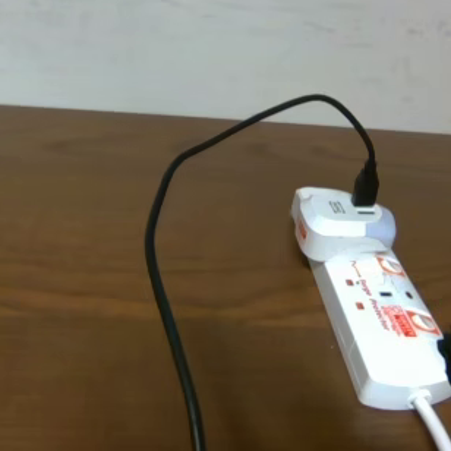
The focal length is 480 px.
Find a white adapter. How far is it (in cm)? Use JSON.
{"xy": [388, 333], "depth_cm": 30.1}
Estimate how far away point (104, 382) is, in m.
0.28
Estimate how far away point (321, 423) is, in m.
0.27
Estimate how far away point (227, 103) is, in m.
0.62
